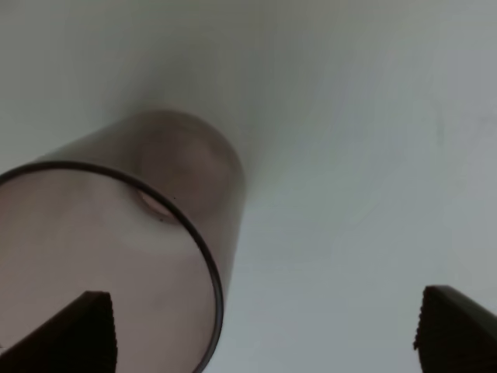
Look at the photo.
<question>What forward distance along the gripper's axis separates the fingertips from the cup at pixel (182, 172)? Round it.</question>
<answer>Along the tool axis, the cup at pixel (182, 172) sits beyond the tool tip by 6 cm.</answer>
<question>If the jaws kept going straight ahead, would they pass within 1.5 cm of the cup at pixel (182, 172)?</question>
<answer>No</answer>
